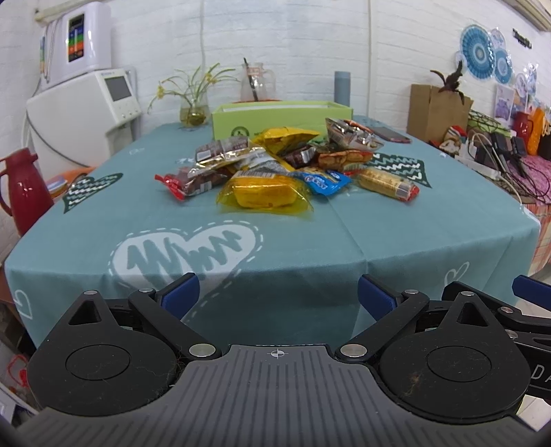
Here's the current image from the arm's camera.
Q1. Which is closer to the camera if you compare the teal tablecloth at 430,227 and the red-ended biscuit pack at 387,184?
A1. the teal tablecloth

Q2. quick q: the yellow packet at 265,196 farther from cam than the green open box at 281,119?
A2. no

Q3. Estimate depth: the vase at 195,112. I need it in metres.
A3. 0.804 metres

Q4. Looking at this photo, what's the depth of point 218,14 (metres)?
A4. 0.739 metres

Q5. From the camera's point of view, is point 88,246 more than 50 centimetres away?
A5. no

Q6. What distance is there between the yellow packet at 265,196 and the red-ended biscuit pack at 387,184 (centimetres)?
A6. 16.9 centimetres

